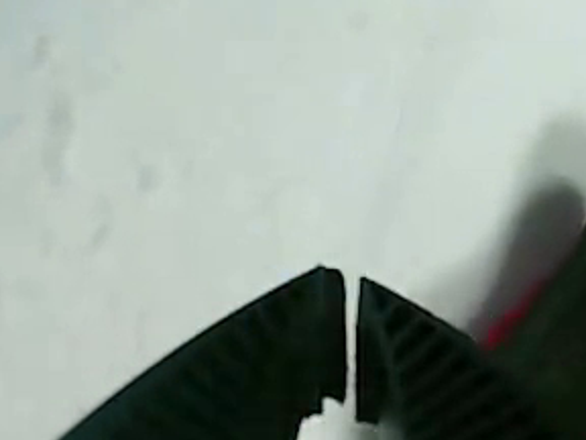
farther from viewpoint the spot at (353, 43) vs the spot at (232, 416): the spot at (353, 43)
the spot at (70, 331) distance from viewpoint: 291 mm
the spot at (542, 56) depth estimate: 311 mm
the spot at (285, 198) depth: 300 mm
